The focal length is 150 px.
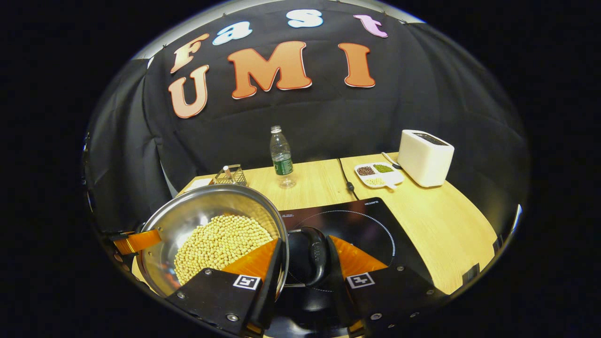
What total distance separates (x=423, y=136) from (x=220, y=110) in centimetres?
85.1

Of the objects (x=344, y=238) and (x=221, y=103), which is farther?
(x=221, y=103)

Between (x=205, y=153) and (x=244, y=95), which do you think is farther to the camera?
(x=205, y=153)

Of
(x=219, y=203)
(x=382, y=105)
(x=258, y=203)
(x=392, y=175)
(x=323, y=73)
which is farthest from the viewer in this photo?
(x=382, y=105)

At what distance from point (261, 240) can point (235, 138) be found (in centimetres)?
61.4

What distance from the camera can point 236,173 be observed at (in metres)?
0.495

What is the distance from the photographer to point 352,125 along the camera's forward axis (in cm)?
65.1

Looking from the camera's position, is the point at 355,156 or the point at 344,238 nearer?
the point at 344,238

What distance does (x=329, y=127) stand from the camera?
655mm

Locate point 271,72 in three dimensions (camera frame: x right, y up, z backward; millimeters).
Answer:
(-130, 493, -507)

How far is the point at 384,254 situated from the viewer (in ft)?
0.617

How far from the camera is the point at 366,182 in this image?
0.452 metres

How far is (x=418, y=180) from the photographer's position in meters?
0.378

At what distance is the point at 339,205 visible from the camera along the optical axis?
1.088 feet

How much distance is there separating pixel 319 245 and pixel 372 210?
0.221 m

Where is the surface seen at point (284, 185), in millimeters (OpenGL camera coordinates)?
(-57, -51, -517)

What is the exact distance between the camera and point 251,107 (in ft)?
1.927

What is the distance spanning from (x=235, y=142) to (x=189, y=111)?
0.347 meters

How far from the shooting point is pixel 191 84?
47.4 cm

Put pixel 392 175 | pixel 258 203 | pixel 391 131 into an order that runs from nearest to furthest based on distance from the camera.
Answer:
pixel 258 203 < pixel 392 175 < pixel 391 131

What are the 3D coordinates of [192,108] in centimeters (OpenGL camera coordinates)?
(-55.3, 37.1, -54.7)

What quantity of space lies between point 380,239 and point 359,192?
0.753 ft

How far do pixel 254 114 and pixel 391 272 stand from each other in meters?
0.710
